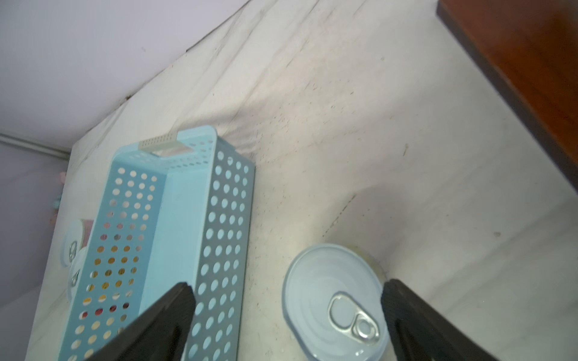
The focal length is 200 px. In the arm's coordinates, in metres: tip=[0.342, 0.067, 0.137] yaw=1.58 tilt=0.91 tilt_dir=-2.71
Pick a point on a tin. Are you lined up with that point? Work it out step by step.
Tin: at (327, 275)
Where the gripper would land if lowered straight down: (327, 278)
Offset right in the picture ≈ 0.001 m
Offset up in the picture ≈ 0.003 m
Picture right, in the arm's axes = (cos(yaw), sin(yaw)) = (cos(1.58), sin(1.58)) = (-0.009, 1.000)
Picture up, in the arm's axes = (-sin(yaw), cos(yaw)) = (-1.000, -0.009)
Move = offset right × picture right + offset up × picture up = 0.001 × (-0.009, 1.000) + 0.003 × (-1.000, -0.009) = (-0.003, 0.001) m
Goal = tip + move = (0.342, 0.067) + (-0.003, 0.001) = (0.339, 0.068) m
Distance to move = √((-0.003)² + 0.001²) = 0.003 m
Lined up (within 0.02 m)? 0.003 < 0.02, so yes
